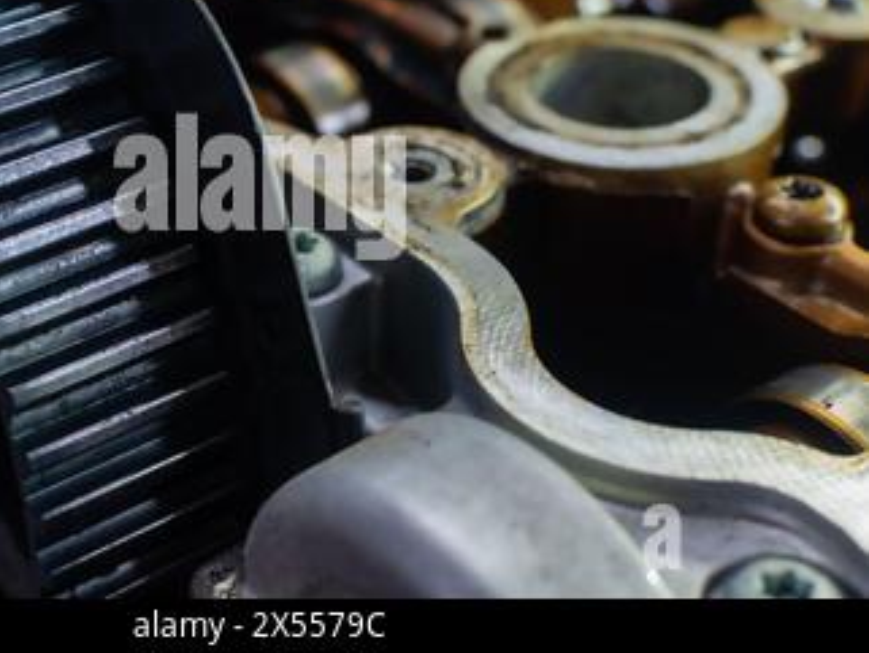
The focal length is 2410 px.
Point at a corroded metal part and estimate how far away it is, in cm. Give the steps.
Location: (629, 107)
Opposite edges: (461, 88), (783, 123)
Apparent size = sqrt((783 - 461)^2 + (123 - 88)^2) = 324 px
True size ≈ 4.0 cm
Distance from the camera = focal length * true size / apparent size = 2410 * 4.0 / 324 = 29.8 cm
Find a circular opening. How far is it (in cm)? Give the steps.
Location: (621, 88)
Opposite edges: (534, 82), (710, 96)
Apparent size = sqrt((710 - 534)^2 + (96 - 82)^2) = 177 px
True size ≈ 2.2 cm
Distance from the camera = focal length * true size / apparent size = 2410 * 2.2 / 177 = 30.0 cm
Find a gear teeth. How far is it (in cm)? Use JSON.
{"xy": [1, 98], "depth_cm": 25.2}
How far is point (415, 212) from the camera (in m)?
0.270
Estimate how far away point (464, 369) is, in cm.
25.0
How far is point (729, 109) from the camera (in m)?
0.289
